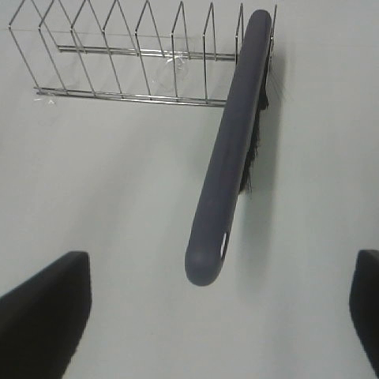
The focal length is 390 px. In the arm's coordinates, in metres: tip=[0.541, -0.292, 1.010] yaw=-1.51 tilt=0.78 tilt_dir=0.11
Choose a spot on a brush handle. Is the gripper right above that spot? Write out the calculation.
Brush handle: pixel (233, 151)
Where the gripper would land: (227, 329)
Error right in the picture ≈ 0.006 m
Error up in the picture ≈ 0.131 m
Picture right, in the arm's axes = (cos(yaw), sin(yaw)) = (cos(-1.51), sin(-1.51)) = (0.061, -0.998)
Picture up, in the arm's axes = (-sin(yaw), cos(yaw)) = (0.998, 0.061)
Move = error right × picture right + error up × picture up = 0.006 × (0.061, -0.998) + 0.131 × (0.998, 0.061) = (0.131, 0.002) m
Goal = tip + move = (0.541, -0.292) + (0.131, 0.002) = (0.672, -0.290) m
Length of the move = √(0.131² + 0.002²) = 0.131 m
Lined up (within 0.02 m)? 0.131 ≥ 0.02, so no
